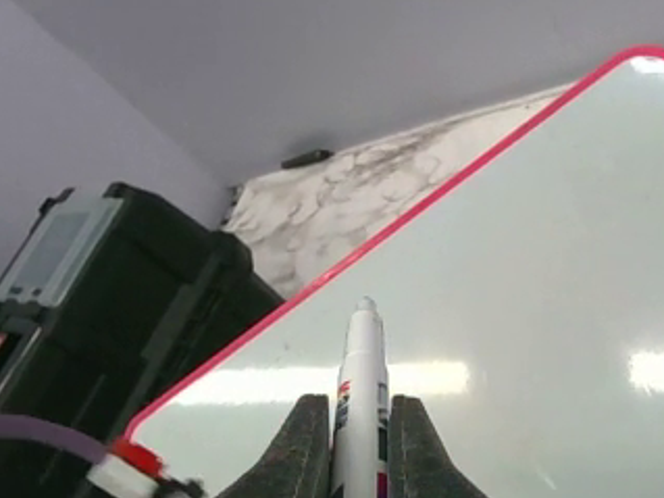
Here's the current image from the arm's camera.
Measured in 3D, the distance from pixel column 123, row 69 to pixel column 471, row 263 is 0.635 meters.
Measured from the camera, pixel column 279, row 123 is 0.957 meters away.
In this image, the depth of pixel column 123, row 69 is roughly 0.966 meters.
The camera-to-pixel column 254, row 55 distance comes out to 0.871 meters.
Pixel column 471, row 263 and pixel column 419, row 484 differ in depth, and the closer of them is pixel column 419, row 484.
